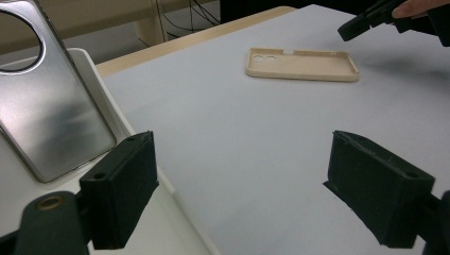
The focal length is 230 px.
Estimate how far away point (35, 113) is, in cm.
21.6
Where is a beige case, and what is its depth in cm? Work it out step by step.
Location: (272, 63)
Edges: (247, 62), (356, 67)
Apparent size = √((356 - 247)² + (67 - 62)²) = 109 px
Real size ≈ 17.0 cm
Depth = focal length · real size / apparent size = 230 · 17.0 / 109 = 35.9 cm
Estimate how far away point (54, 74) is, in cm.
22.3
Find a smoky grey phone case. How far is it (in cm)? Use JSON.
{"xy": [55, 129], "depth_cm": 22.5}
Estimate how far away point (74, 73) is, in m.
0.232
